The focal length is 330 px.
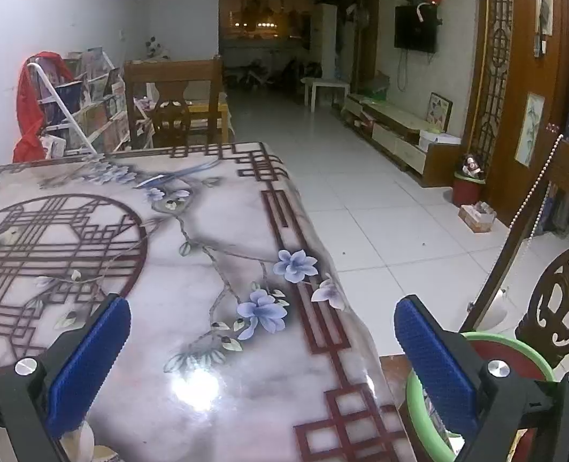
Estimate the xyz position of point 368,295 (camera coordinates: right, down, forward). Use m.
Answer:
(0.378, 0.291, 1.428)

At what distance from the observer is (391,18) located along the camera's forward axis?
9.886 ft

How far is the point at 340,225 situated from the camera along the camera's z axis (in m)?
1.91

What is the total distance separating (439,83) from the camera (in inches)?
99.00

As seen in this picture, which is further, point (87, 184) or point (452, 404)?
point (87, 184)

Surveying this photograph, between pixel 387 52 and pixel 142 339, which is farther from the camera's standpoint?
pixel 387 52

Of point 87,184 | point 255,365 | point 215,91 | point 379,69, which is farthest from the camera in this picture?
point 379,69

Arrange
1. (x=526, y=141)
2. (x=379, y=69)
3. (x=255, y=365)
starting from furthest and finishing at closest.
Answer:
(x=379, y=69) > (x=526, y=141) > (x=255, y=365)

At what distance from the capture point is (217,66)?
1114mm

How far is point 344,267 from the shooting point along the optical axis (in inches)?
62.38

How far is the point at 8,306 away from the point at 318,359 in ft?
1.22

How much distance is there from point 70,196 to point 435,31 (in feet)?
10.03

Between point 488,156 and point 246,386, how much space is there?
2.45 m

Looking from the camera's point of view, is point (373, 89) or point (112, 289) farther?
point (373, 89)

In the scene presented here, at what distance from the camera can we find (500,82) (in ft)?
5.82

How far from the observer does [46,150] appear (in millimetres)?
962

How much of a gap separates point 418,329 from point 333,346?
0.23 m

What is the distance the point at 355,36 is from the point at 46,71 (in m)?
4.05

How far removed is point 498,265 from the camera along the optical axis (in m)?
0.56

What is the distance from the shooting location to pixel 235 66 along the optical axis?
4947mm

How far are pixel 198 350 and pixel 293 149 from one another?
2.82 meters

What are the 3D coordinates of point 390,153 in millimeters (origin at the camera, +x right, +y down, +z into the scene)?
(990, -708, 2895)

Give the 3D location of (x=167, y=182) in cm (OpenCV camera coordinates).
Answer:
(-22.5, -9.2, 60.4)
